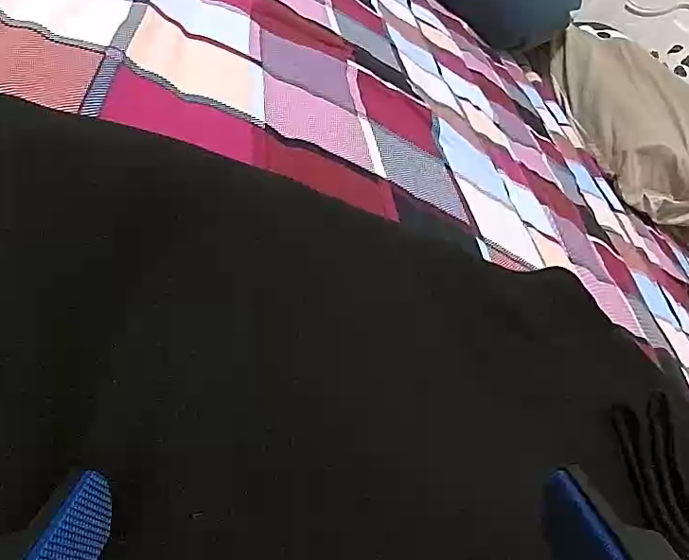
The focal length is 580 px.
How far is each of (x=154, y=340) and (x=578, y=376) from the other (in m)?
0.19

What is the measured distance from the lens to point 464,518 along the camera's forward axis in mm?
145

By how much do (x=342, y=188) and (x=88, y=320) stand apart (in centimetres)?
14.8

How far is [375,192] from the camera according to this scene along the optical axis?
26.2 centimetres

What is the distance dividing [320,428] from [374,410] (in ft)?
0.07

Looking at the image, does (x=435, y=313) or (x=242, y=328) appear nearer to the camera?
(x=242, y=328)

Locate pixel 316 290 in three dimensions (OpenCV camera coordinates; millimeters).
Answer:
(-8, 3, 160)

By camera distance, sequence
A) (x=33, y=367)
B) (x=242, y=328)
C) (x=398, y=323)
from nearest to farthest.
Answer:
1. (x=33, y=367)
2. (x=242, y=328)
3. (x=398, y=323)

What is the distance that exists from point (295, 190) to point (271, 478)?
90 mm

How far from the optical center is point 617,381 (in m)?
0.27

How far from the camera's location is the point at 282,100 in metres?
0.27

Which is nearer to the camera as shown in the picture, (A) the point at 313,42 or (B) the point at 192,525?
(B) the point at 192,525

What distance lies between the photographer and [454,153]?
37.5 cm

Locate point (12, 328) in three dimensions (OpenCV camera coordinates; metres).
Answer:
(-0.068, 0.009, 0.105)

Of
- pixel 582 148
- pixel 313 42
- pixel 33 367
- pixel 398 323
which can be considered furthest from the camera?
pixel 582 148

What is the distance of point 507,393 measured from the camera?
0.656 feet

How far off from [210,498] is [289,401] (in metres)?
0.03

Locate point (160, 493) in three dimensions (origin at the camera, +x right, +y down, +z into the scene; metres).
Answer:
(-0.038, 0.043, 0.109)

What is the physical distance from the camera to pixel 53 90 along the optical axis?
16.8 cm

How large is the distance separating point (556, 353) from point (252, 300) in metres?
0.15

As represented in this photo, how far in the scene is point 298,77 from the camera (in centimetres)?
29.5

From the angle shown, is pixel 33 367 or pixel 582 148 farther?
pixel 582 148

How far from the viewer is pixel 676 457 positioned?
0.798ft
